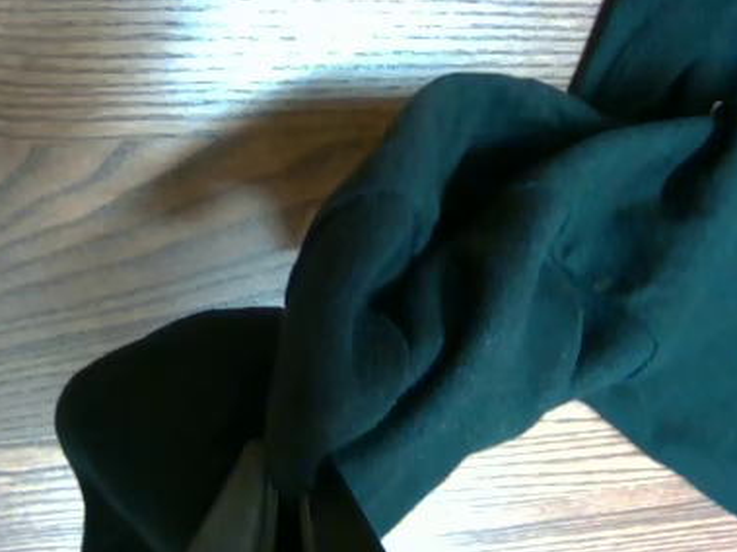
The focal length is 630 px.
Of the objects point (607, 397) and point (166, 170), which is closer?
point (166, 170)

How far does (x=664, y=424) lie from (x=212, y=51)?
265 millimetres

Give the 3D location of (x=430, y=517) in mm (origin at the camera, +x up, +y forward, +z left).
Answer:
(-116, 312, -29)

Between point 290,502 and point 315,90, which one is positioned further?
point 315,90

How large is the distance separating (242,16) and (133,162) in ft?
0.21

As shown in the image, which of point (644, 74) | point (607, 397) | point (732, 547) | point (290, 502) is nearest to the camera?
point (290, 502)

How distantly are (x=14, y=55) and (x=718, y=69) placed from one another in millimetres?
267

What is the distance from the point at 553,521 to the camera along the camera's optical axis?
33.4 cm

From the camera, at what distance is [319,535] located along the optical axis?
67 millimetres

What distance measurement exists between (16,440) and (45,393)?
0.02m

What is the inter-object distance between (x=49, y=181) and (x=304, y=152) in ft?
0.31

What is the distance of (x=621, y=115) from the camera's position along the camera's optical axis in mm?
265

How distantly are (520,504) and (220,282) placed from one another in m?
0.19

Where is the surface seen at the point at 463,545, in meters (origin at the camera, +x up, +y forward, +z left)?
(-0.132, 0.323, -0.046)

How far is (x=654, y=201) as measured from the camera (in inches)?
10.57

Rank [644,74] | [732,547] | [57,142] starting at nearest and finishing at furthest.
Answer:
[57,142] → [644,74] → [732,547]

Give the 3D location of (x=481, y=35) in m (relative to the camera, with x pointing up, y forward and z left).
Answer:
(0.091, 0.241, -0.042)

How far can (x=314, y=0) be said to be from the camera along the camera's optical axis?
0.22 m

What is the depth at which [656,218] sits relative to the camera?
0.27 m

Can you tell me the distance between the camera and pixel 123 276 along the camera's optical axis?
0.23 metres

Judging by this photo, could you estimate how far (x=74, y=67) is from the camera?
204 mm

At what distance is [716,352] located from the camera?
313mm
